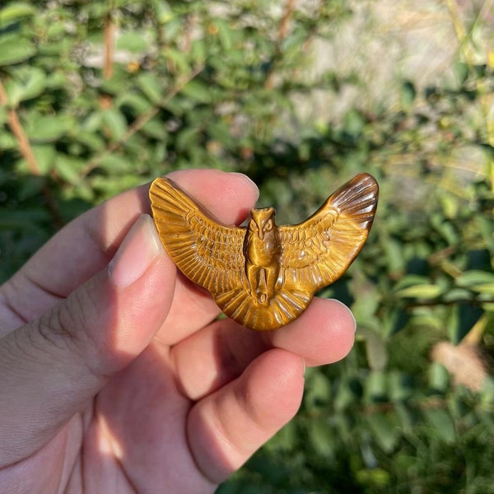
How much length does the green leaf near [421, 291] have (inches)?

1.0 in.

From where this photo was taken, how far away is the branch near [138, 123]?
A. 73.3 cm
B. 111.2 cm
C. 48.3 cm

C

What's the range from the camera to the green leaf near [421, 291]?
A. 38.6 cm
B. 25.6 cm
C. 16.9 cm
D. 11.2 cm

A

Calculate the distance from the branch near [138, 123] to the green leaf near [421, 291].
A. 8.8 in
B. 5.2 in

A

